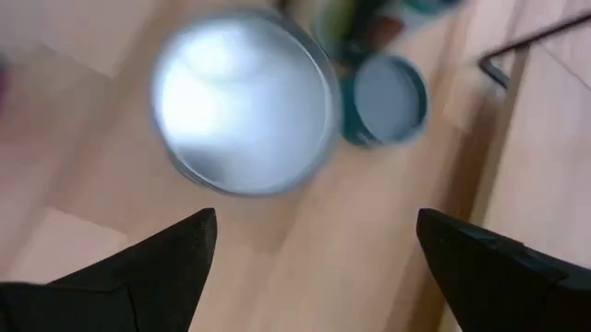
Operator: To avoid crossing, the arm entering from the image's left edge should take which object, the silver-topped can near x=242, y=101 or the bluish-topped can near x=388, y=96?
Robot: the silver-topped can
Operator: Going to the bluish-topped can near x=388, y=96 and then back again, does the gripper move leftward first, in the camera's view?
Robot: no
